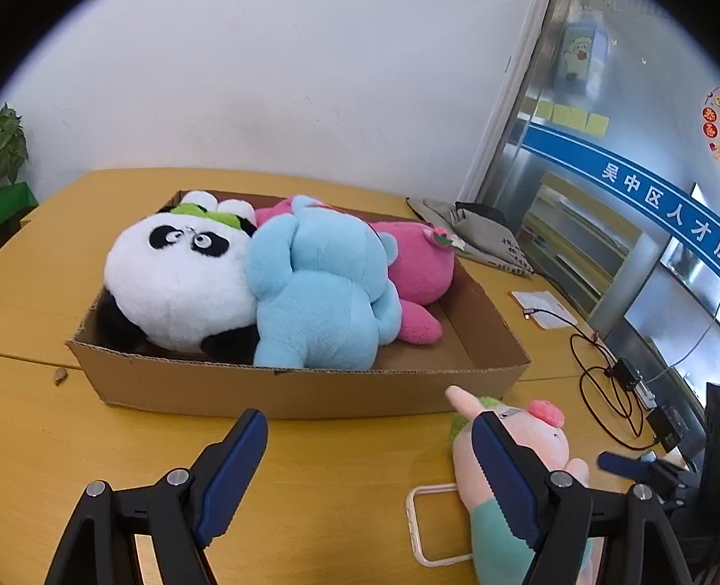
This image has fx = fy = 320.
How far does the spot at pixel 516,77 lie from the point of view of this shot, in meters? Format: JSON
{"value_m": 0.814}

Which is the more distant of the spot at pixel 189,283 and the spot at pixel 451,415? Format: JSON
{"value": "spot at pixel 451,415"}

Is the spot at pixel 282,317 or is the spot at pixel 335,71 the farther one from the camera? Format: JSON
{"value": "spot at pixel 335,71"}

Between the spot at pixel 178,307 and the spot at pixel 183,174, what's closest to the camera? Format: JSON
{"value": "spot at pixel 178,307"}

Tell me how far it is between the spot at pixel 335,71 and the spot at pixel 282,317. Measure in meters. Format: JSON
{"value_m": 0.832}

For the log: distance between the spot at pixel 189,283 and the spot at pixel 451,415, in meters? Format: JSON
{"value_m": 0.289}

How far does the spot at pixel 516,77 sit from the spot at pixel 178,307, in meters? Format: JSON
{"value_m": 1.194}

